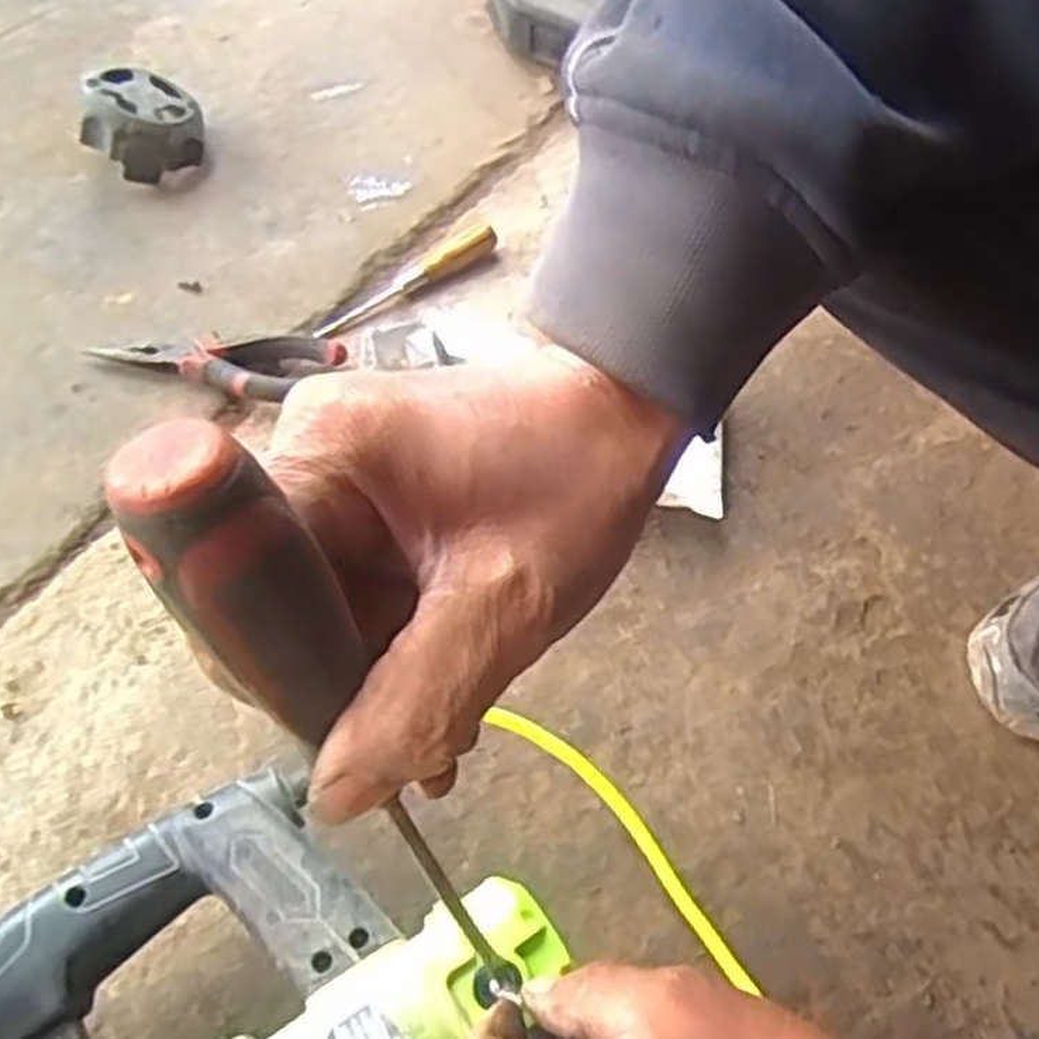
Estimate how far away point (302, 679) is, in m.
0.270
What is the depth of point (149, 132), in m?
0.714
